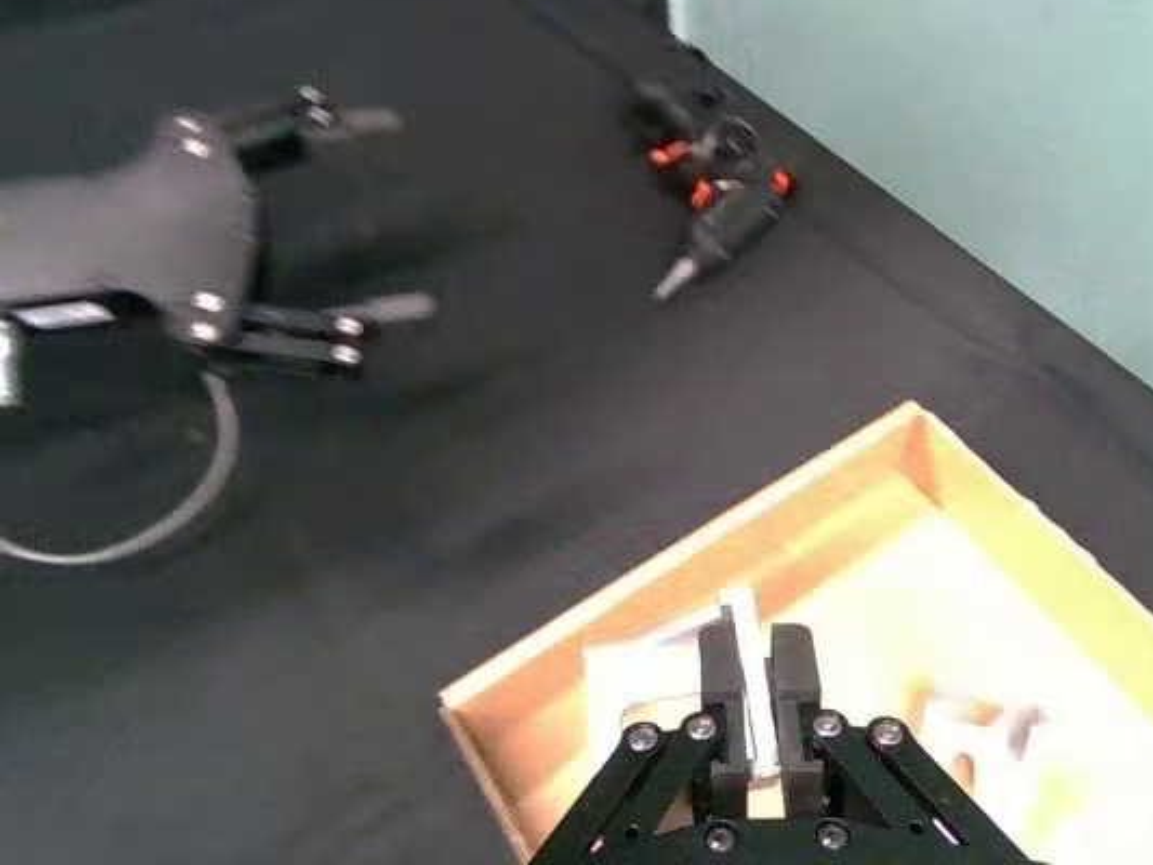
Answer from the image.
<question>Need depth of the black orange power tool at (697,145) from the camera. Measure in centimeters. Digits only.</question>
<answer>44.6</answer>
